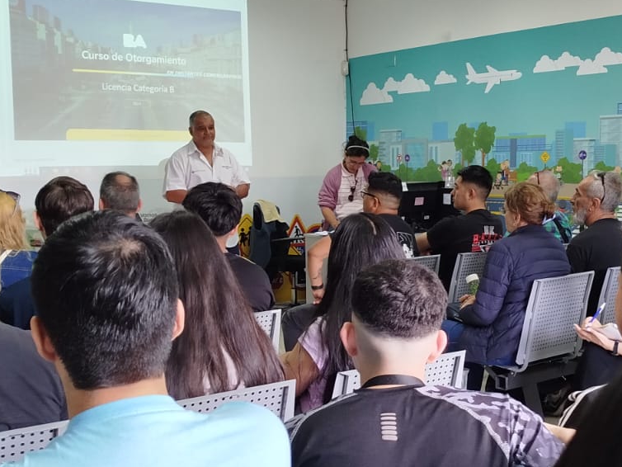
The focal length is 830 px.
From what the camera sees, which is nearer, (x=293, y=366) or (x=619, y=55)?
(x=293, y=366)

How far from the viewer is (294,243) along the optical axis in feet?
26.7

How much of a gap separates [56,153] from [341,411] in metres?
6.43

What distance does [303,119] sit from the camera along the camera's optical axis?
8.81 m

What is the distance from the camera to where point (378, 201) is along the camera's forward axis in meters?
5.20

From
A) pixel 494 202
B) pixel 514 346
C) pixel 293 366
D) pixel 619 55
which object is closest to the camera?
pixel 293 366

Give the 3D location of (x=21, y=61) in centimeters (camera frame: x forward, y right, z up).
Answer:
(714, -241, 143)

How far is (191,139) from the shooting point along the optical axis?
295 inches

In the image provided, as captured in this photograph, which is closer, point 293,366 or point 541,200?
point 293,366

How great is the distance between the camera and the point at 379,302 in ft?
5.49

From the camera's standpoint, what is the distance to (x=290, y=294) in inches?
325

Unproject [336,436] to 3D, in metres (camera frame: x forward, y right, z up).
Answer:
(1.44, 0.04, -0.35)

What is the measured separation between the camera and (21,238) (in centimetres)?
405

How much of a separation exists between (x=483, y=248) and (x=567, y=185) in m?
2.07

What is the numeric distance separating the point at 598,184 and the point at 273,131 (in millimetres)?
4283

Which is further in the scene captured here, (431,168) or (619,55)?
(431,168)

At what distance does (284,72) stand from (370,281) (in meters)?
7.16

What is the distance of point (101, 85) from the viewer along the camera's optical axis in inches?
297

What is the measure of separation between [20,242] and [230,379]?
2126mm

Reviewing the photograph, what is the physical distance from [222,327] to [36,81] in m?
5.52

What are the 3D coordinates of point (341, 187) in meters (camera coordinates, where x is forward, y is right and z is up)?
(7.76, 0.29, 0.42)

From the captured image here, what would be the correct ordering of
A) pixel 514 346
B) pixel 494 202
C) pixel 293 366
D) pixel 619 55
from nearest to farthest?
pixel 293 366, pixel 514 346, pixel 619 55, pixel 494 202

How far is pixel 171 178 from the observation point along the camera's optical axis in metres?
6.59
